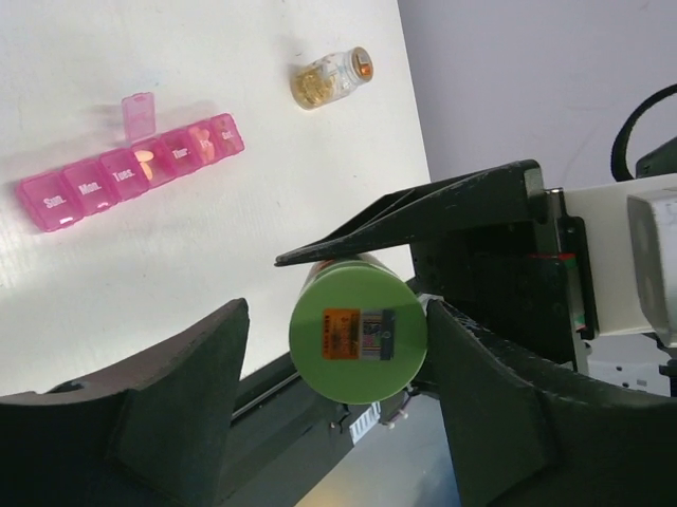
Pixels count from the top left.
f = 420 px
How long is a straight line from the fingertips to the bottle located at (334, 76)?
Around 39.6 centimetres to the bottle located at (334, 76).
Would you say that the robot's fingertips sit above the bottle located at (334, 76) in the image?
No.
